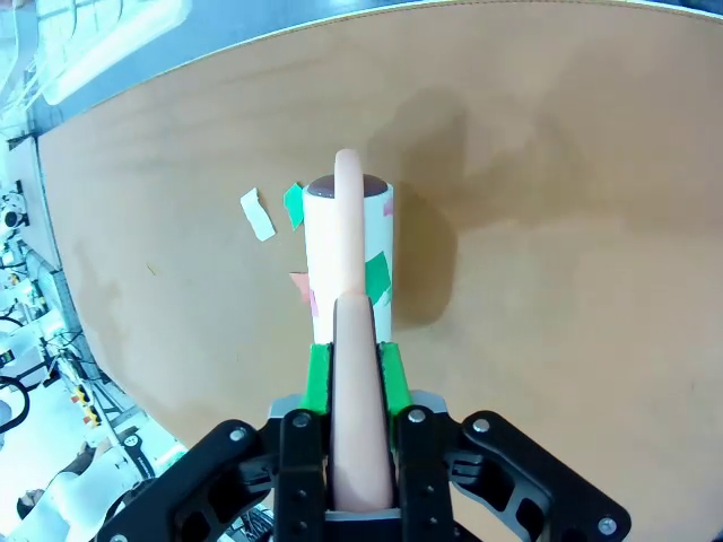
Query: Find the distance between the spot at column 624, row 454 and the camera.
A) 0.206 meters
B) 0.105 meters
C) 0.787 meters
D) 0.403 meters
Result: A
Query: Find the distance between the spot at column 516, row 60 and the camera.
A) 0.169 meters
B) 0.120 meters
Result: A
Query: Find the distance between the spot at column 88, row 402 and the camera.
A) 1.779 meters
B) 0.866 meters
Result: A
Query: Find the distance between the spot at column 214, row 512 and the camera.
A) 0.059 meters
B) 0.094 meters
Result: B
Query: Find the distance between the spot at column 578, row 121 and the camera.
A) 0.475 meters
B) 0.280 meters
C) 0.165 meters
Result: C
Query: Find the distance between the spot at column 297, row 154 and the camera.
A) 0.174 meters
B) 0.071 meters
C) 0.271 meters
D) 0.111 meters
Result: C
